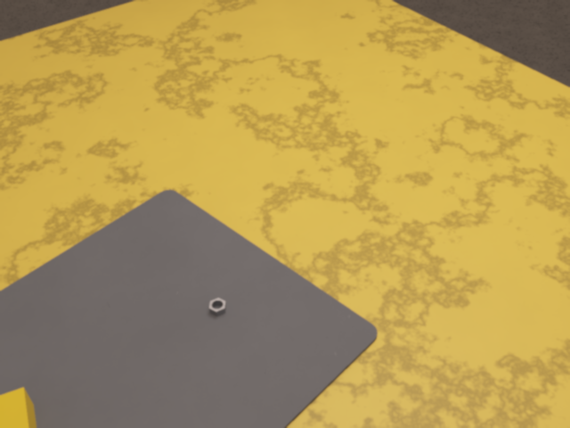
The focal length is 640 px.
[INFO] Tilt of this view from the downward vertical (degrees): 48
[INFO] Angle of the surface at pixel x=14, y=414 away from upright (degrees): 90
